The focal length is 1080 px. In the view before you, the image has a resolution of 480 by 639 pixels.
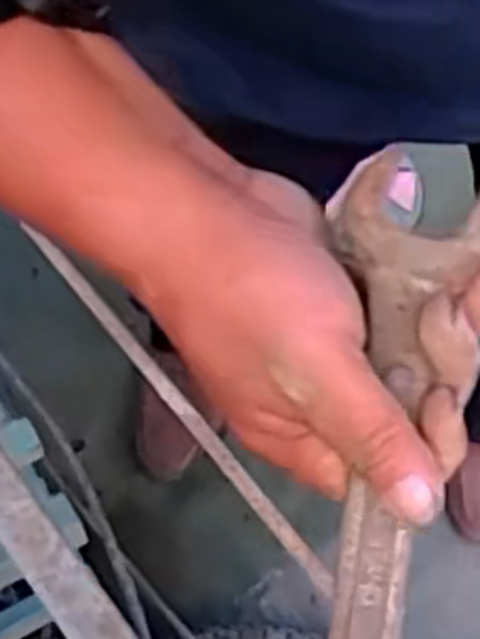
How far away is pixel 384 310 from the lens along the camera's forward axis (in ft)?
1.146

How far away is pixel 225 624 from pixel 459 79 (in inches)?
30.22

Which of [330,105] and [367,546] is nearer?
[367,546]

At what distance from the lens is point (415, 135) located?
0.607 metres

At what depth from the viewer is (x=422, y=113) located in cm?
55.7

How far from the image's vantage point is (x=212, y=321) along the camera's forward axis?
32.7 centimetres

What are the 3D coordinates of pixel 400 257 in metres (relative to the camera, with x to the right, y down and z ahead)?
(0.052, -0.020, 0.350)

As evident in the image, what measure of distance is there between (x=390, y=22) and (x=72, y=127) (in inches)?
5.40

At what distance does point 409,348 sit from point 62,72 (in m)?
0.137

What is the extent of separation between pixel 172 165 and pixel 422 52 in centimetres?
15.1

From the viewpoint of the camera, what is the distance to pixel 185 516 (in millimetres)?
1155

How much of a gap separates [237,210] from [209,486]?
884mm

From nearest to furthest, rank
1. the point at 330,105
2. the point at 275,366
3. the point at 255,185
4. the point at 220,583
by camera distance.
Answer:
the point at 275,366, the point at 255,185, the point at 330,105, the point at 220,583

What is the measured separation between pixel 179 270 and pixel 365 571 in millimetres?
111

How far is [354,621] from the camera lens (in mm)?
332

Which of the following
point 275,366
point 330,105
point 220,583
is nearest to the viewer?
point 275,366

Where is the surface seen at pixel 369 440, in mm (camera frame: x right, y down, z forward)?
(39, 36, 319)

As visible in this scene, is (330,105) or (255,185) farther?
(330,105)

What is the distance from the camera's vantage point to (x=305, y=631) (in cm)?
111.2

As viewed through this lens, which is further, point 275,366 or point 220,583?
point 220,583

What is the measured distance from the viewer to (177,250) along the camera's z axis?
329 mm

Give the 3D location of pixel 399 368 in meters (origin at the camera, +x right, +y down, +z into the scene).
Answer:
(0.051, 0.016, 0.345)

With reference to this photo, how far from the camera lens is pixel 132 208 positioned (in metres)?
0.329
